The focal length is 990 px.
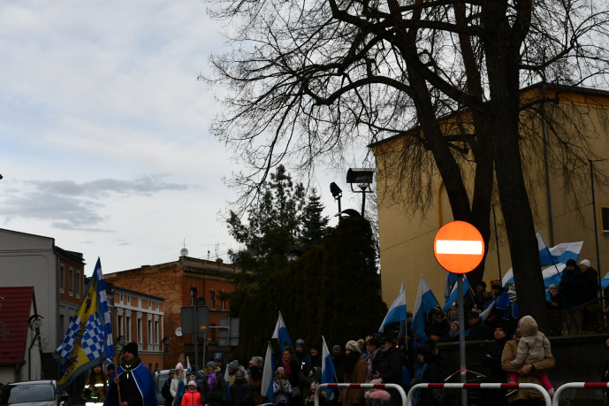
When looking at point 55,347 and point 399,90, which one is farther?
point 55,347

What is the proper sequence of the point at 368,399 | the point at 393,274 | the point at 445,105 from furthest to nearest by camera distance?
the point at 393,274, the point at 445,105, the point at 368,399

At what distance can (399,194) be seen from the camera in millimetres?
24097

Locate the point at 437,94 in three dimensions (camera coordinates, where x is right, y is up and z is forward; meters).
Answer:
(2.49, 2.03, 18.47)

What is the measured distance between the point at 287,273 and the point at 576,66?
15.9 m

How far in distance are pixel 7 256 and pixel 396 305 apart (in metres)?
43.3

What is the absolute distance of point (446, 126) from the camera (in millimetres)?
22113

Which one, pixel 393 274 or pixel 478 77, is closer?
pixel 478 77

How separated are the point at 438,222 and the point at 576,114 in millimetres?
32211

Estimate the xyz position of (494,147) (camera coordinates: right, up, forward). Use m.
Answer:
(3.22, 0.94, 16.69)

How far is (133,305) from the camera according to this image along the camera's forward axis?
8010 cm

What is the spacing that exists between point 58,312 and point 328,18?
153ft

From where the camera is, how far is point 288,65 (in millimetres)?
19396

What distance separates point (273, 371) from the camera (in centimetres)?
2278

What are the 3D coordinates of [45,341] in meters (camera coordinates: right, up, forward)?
(-15.34, -8.24, 59.91)

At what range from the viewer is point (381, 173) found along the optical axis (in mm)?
26476

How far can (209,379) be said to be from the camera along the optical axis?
22233mm

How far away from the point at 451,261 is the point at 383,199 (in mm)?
12831

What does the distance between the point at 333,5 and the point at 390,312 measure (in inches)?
332

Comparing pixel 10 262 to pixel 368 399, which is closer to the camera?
pixel 368 399

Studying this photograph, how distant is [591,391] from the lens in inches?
596

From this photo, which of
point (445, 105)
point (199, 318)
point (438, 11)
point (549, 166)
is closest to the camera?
point (438, 11)

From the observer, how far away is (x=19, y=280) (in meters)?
61.7
